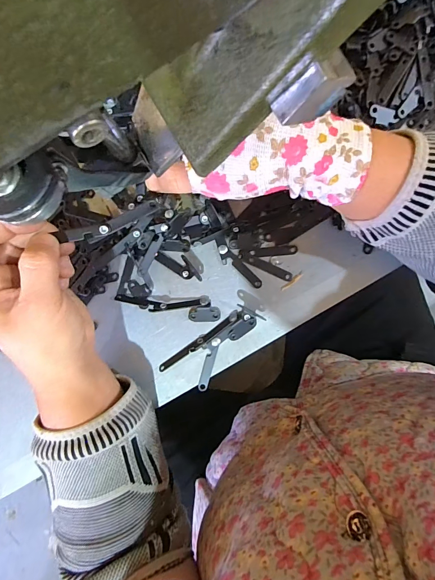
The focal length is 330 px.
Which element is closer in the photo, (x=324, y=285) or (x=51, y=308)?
(x=51, y=308)

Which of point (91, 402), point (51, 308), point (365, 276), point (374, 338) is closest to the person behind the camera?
point (51, 308)

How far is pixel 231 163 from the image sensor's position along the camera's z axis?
19.6 cm

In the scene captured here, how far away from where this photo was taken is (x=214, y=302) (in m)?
0.313

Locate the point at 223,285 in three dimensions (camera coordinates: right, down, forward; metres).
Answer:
(0.006, -0.004, 0.312)

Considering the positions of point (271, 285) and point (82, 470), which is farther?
point (271, 285)

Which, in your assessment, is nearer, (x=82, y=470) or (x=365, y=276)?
(x=82, y=470)

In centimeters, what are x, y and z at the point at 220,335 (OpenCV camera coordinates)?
(0.2, 4.3, 31.1)

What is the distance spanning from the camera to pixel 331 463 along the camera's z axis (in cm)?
25.0

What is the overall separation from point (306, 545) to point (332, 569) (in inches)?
0.74

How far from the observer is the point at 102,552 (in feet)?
0.874

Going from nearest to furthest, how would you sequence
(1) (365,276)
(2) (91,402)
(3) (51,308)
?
(3) (51,308) → (2) (91,402) → (1) (365,276)

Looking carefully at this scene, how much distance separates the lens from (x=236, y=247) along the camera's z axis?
12.11 inches

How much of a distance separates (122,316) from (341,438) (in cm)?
22.0

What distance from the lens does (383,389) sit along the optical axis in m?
0.300

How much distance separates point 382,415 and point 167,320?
0.652 ft

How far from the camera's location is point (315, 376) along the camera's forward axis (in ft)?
1.363

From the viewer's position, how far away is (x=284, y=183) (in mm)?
203

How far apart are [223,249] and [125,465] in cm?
19.9

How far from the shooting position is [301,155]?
19.2 centimetres

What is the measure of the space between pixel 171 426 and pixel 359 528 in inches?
12.61

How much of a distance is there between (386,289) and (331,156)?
0.302 metres

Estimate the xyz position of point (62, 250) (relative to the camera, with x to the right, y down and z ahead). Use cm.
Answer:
(-10.7, -2.7, 22.9)
